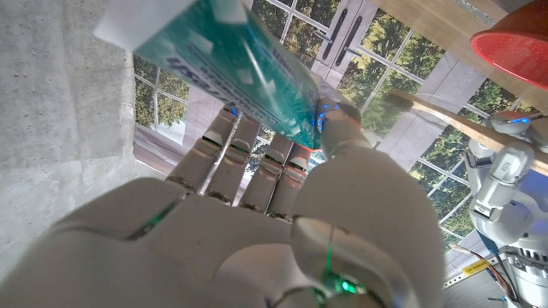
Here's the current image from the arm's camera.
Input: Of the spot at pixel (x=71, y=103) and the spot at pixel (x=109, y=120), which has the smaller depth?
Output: I'd say the spot at pixel (x=71, y=103).
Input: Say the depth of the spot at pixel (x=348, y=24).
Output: The spot at pixel (x=348, y=24) sits about 54.0 centimetres away.
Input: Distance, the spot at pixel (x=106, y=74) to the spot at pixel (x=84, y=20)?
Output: It's about 16.4 centimetres.
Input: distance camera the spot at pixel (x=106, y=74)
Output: Estimated at 65.5 centimetres.
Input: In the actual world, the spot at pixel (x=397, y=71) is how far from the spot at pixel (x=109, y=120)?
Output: 103.9 centimetres or so.
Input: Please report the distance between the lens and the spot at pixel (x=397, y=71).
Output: Somewhere near 57.7 centimetres.
